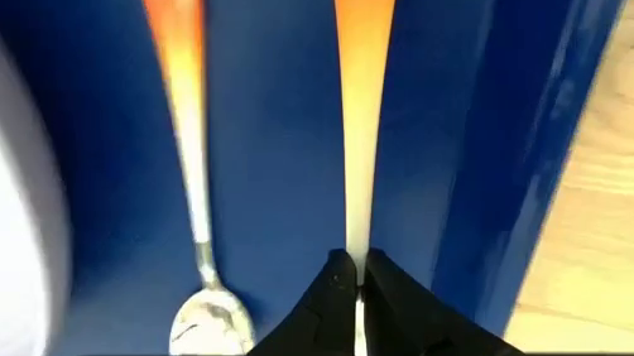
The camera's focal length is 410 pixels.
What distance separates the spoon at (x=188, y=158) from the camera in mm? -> 138 millimetres
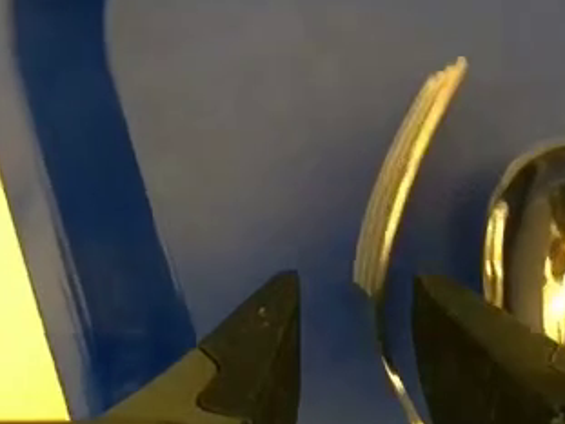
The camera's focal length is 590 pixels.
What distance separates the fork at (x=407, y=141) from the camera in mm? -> 129 millimetres
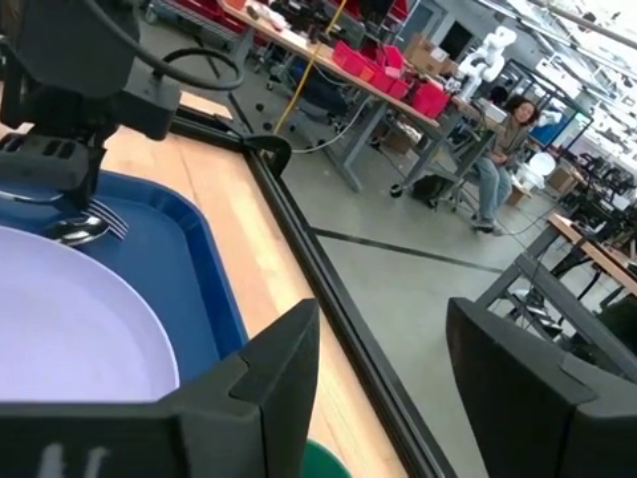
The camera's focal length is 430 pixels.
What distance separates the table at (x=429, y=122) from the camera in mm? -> 3233 millimetres
